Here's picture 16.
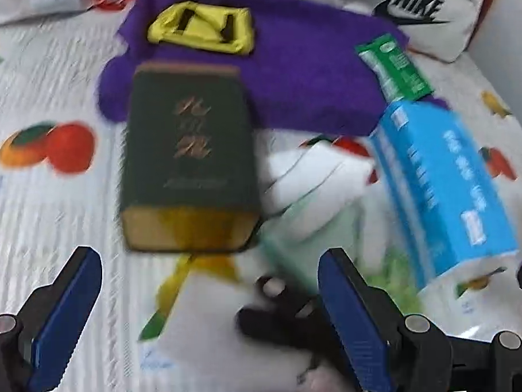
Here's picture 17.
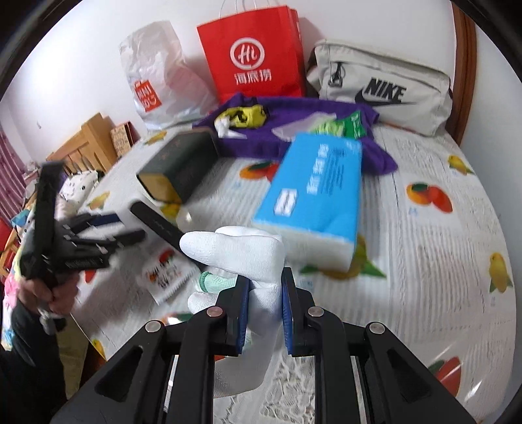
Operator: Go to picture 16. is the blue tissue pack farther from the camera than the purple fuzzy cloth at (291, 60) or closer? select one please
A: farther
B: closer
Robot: B
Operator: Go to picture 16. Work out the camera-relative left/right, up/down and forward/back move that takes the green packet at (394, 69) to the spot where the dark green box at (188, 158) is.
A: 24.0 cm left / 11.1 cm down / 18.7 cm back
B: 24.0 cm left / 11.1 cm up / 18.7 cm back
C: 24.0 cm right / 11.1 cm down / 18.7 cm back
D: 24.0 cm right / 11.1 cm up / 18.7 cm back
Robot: A
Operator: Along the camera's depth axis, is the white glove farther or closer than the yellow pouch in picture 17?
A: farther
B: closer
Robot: B
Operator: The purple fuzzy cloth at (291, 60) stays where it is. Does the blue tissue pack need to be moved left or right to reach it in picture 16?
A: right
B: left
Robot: B
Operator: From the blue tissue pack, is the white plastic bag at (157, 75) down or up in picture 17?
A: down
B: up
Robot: B
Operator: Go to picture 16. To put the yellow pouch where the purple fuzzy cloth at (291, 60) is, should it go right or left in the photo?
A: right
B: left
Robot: A
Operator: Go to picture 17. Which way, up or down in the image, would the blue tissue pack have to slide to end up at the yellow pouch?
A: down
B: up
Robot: B
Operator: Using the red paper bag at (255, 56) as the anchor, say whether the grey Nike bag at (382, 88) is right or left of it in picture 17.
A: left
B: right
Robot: B
